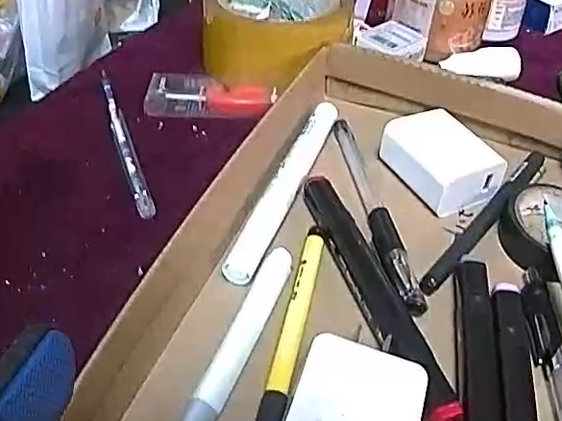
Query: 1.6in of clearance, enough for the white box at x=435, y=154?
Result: no
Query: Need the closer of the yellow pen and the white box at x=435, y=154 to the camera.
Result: The yellow pen is nearer the lens.
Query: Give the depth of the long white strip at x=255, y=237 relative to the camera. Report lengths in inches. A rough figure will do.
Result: Around 11in.
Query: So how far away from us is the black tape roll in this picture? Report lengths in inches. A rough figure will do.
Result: The depth is 11in.
